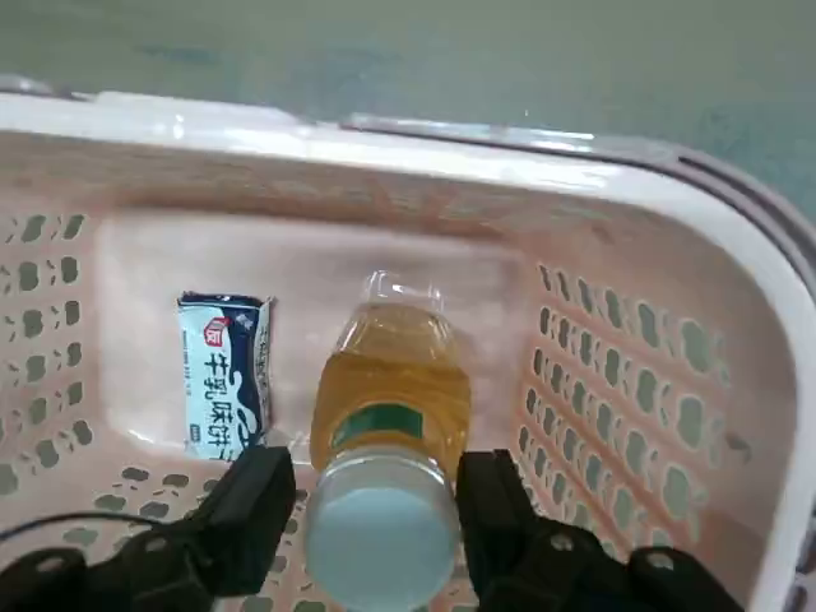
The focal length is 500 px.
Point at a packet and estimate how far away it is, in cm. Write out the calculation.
Position in the image: (226, 372)
Edge pixels: (220, 459), (224, 295)
Span in the image = sqrt((224 - 220)**2 + (459 - 295)**2) = 164 px
Actual span ~ 8.9 cm
Distance = focal length * actual span / span in the image = 500 * 8.9 / 164 = 27.1 cm
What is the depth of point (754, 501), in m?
0.116
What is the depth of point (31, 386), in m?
0.230
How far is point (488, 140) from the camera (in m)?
0.099
